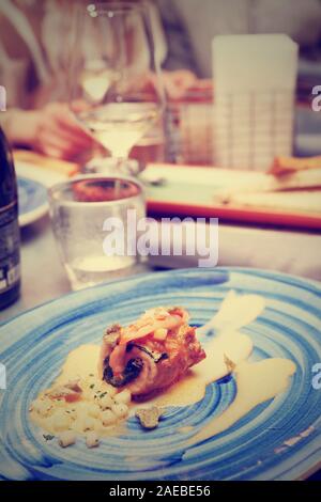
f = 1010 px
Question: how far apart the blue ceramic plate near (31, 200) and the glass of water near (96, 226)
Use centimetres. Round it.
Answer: about 17 cm

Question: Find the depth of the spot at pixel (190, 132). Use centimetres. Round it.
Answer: about 121 cm

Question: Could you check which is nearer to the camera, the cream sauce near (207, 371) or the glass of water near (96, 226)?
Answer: the cream sauce

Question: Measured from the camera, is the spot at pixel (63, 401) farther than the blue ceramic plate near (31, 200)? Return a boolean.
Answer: false

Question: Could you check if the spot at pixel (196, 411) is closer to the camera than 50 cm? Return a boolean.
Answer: false

